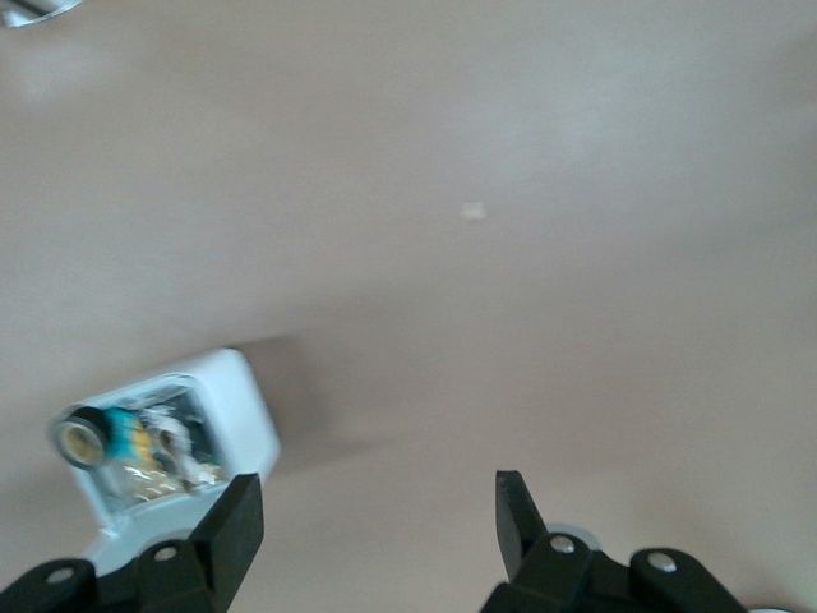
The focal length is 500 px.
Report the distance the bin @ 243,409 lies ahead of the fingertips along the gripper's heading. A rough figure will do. 34 cm in the pointing direction.
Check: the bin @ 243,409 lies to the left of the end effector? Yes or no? yes
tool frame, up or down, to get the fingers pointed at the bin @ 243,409 Move down.
